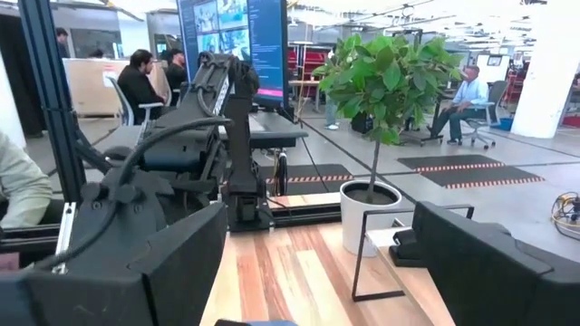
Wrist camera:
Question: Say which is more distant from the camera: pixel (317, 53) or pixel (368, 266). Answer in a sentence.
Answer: From the camera's viewpoint, the farther of pixel (317, 53) and pixel (368, 266) is pixel (317, 53).

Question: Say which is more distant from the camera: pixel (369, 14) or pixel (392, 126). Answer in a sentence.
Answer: From the camera's viewpoint, the farther of pixel (369, 14) and pixel (392, 126) is pixel (369, 14).

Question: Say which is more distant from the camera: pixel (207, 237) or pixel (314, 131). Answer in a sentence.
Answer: From the camera's viewpoint, the farther of pixel (207, 237) and pixel (314, 131) is pixel (314, 131).

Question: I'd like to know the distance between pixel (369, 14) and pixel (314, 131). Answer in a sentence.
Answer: The 3D distance between pixel (369, 14) and pixel (314, 131) comes to 2.1 meters.

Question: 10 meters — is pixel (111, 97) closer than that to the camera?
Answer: yep

